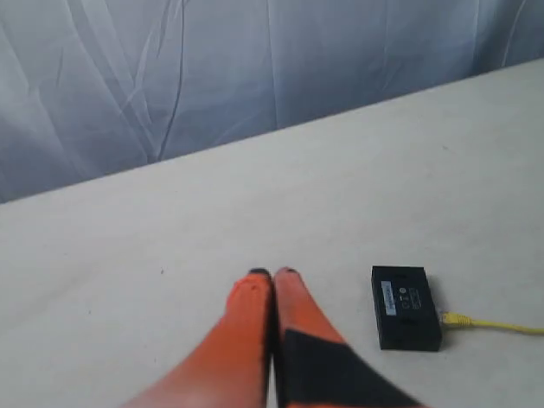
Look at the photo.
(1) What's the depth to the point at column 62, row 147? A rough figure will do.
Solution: Close to 74 centimetres.
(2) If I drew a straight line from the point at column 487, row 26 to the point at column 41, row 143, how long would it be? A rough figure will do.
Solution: I'd say 95 centimetres.
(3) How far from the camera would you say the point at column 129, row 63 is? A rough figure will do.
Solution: Depth: 70 centimetres.
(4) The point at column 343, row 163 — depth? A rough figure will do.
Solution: About 66 centimetres.
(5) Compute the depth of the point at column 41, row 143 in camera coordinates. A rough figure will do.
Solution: Around 72 centimetres.
